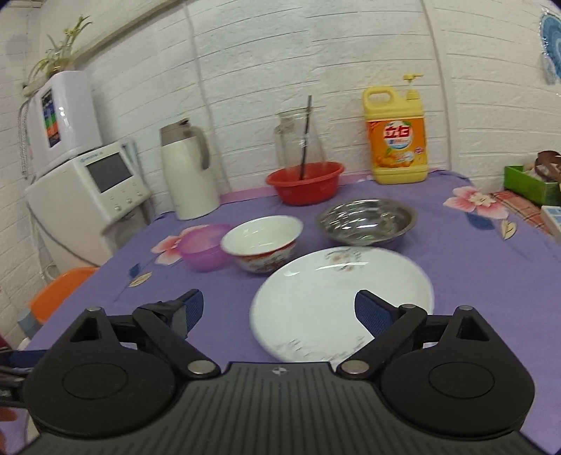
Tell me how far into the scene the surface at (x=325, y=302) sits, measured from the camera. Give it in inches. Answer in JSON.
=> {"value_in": 11.0}
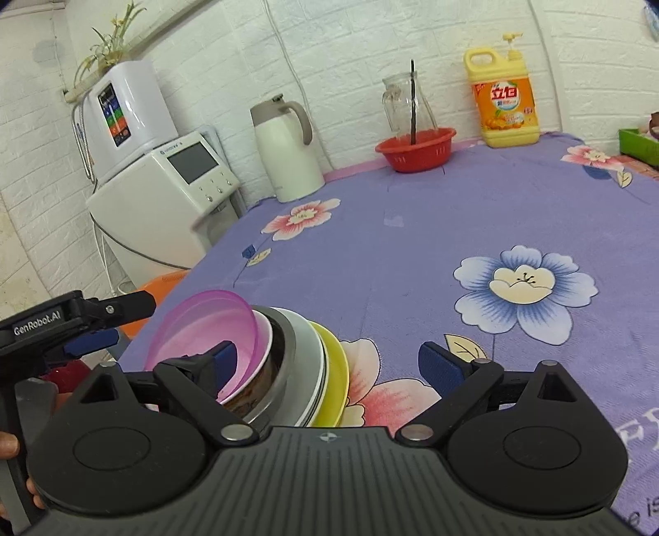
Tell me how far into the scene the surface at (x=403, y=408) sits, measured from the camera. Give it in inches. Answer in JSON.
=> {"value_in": 7.6}
